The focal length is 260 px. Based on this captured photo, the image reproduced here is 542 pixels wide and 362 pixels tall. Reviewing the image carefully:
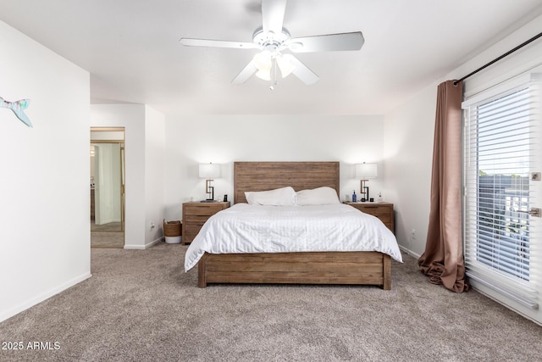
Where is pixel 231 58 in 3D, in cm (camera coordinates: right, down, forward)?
(-40, -125, 269)

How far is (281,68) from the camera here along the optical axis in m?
2.31

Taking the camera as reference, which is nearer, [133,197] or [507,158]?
[507,158]

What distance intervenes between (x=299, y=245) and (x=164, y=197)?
11.1 feet

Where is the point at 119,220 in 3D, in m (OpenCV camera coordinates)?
(-3.80, 1.00, 6.63)

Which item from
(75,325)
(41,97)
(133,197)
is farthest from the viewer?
(133,197)

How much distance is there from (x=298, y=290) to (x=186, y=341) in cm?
124

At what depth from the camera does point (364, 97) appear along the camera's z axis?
405 cm

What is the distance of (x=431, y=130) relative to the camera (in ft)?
11.6

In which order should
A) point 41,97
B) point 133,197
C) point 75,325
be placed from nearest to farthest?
1. point 75,325
2. point 41,97
3. point 133,197

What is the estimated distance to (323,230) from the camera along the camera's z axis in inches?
110

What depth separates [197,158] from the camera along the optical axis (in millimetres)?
5145

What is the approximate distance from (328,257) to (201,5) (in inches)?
98.6

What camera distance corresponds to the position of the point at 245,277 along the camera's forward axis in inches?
111

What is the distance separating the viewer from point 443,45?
246 centimetres

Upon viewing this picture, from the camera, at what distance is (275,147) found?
5121 millimetres

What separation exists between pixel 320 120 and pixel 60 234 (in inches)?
170

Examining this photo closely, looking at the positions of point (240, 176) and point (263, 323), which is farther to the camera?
point (240, 176)

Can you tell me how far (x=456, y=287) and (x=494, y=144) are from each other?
1472 mm

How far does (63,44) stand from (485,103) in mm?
4114

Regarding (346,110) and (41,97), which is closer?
(41,97)

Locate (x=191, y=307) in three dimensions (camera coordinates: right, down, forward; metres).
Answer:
(-0.72, 1.14, 2.38)

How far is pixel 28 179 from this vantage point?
2.38 meters
